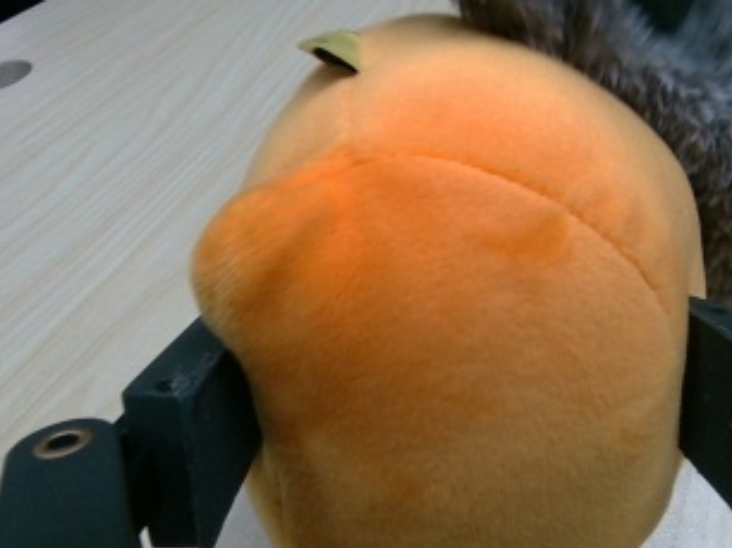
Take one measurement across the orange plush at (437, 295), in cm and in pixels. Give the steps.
Real size ≈ 6.8 cm
Edge pixels: (197, 295), (687, 295)
Size in pixels = 687 - 197 = 490 px
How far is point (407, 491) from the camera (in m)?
0.068
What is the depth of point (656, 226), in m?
0.070
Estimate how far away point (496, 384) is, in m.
0.065
